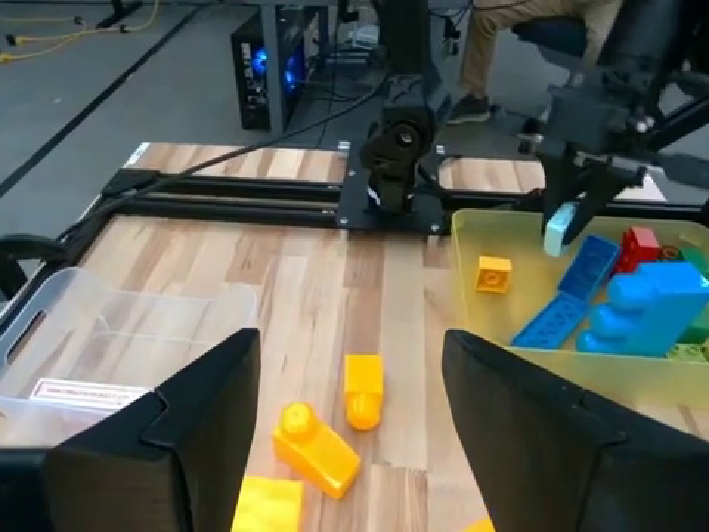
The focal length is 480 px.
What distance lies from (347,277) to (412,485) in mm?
235

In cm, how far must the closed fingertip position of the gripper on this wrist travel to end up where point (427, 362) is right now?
35.8

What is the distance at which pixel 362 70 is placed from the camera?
274.8cm

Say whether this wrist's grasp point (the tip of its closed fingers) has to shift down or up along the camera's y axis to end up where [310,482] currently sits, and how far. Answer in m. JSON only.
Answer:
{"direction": "down", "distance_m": 0.146}

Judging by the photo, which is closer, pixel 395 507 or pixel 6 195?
pixel 395 507

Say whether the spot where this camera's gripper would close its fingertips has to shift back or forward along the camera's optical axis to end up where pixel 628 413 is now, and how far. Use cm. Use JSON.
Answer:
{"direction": "back", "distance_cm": 4.0}

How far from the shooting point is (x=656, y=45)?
0.38 meters

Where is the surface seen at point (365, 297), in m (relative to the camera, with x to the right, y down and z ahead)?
(0.010, 0.034, 0.514)

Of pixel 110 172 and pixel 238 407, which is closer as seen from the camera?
pixel 238 407

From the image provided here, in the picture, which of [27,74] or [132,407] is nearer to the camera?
[132,407]

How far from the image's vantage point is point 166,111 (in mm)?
2601

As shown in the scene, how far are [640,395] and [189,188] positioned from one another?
0.56 m

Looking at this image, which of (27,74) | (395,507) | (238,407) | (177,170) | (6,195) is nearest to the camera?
(238,407)

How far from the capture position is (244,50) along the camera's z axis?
2.22 meters

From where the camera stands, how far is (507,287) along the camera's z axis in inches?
20.40

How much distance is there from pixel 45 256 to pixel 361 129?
187.7cm

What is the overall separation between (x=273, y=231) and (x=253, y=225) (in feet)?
0.10

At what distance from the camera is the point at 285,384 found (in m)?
0.43

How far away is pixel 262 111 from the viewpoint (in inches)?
93.89

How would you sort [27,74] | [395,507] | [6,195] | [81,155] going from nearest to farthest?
1. [395,507]
2. [6,195]
3. [81,155]
4. [27,74]

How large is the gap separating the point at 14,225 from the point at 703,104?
2.21 meters

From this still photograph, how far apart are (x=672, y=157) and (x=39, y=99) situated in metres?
3.30

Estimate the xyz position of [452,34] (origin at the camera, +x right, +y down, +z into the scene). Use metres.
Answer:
(0.544, -1.300, 2.745)

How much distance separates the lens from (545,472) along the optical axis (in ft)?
0.23

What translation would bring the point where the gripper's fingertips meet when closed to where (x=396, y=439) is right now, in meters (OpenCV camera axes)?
(0.033, 0.123, 0.286)

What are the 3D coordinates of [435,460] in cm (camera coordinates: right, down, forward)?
(6.3, 15.5, 38.5)

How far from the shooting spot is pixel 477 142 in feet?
7.75
